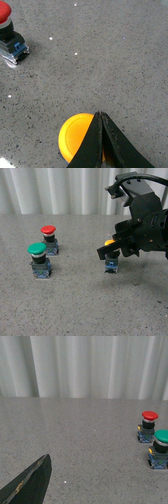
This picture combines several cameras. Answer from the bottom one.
Test item: indicate whether the green button at <162, 448> is located left or right of the gripper. Reply in plain English.
=> Measured against the claw, the green button at <162, 448> lies right.
